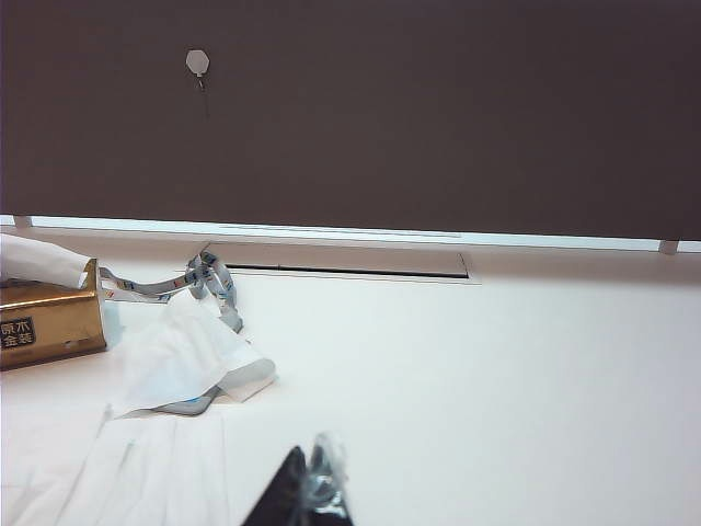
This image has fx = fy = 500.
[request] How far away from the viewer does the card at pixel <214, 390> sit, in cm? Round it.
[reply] 41 centimeters
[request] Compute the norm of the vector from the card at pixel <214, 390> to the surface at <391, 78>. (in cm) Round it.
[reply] 47 centimeters
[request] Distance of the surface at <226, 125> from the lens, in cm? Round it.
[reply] 71 centimeters
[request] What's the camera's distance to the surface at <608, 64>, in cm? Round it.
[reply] 65 centimeters
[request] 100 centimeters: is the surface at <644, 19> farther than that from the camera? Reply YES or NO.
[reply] NO
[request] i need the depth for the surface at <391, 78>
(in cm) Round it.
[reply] 67 centimeters
